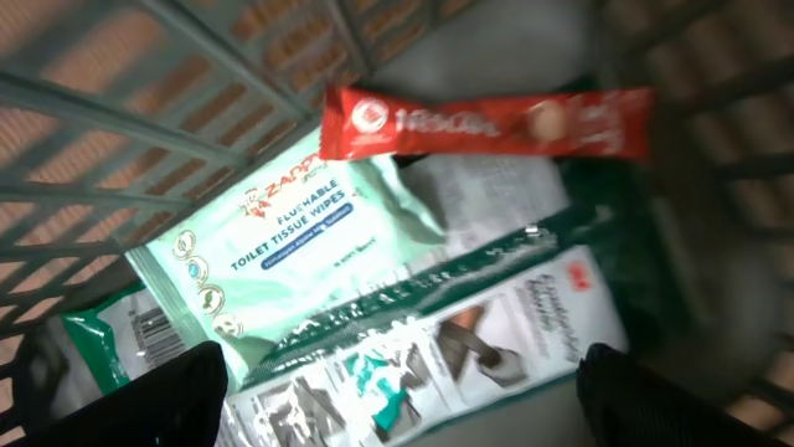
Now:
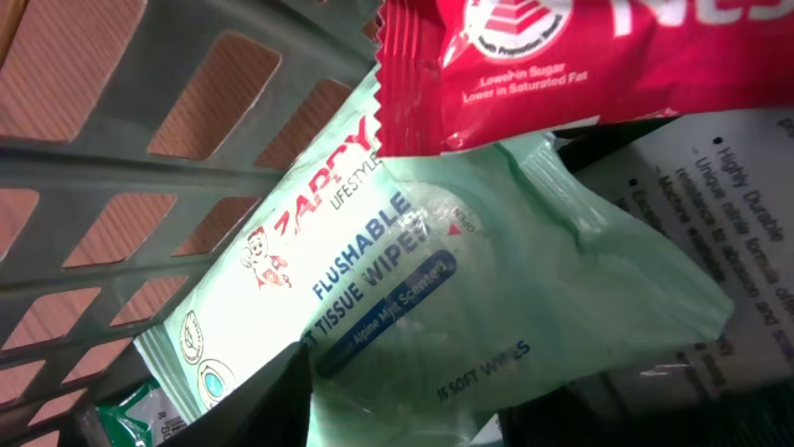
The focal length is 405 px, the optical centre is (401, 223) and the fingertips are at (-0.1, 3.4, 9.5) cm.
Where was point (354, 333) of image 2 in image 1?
[296, 240]
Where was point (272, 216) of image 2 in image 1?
[264, 183]
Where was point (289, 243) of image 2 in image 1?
[272, 196]
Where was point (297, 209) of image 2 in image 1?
[281, 181]
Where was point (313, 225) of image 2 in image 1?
[289, 188]
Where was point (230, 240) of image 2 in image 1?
[218, 193]
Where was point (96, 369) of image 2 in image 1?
[80, 280]
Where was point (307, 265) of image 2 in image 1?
[280, 207]
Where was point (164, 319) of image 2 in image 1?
[148, 241]
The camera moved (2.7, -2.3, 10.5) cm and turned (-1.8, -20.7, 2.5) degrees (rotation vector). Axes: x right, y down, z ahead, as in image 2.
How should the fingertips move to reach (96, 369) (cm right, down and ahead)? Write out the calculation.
Match in image 1: (80, 280)
Lens distortion: small
Without the rotation = (80, 280) rotated by (1.8, 20.7, -2.5) degrees = (274, 267)
Shift in x = 274 - 96 = 178 px
Pixels from centre = 274 - 401 = -127 px
Depth = (focal length · move right - pixels from centre · move ahead) / shift = (405 · 2.7 - (-127) · 10.5) / 178 = (1093.5 - (-1333.5)) / 178 = 2427 / 178 = 13.6 cm
Right of the camera ≈ -10.4 cm
Down from the camera ≈ 5.0 cm
Offset = (right, down, depth) - fingertips = (-10.4, 5.0, 13.6) - (-0.1, 3.4, 9.5) = (-10.3, 1.6, 4.1) cm
Would the fingertips close on that exact spot? no
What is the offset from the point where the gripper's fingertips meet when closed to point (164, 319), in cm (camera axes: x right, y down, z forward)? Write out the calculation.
Match in image 1: (148, 241)
Lens distortion: small
Without the rotation = (148, 241) rotated by (1.8, 20.7, -2.5) degrees = (321, 233)
Shift in x = 321 - 164 = 157 px
Pixels from centre = 321 - 401 = -80 px
Depth = (focal length · move right - pixels from centre · move ahead) / shift = (405 · 2.7 - (-80) · 10.5) / 157 = (1093.5 - (-840)) / 157 = 1933.5 / 157 = 12.3 cm
Right of the camera = (x - centre x) · depth / focal length = (164 - 401) · 12.3 / 405 = -7.2 cm
Down from the camera = (y - centre y) · depth / focal length = (319 - 223) · 12.3 / 405 = 2.9 cm
Offset = (right, down, depth) - fingertips = (-7.2, 2.9, 12.3) - (-0.1, 3.4, 9.5) = (-7.1, -0.5, 2.8) cm
Would the fingertips close on that exact spot? no
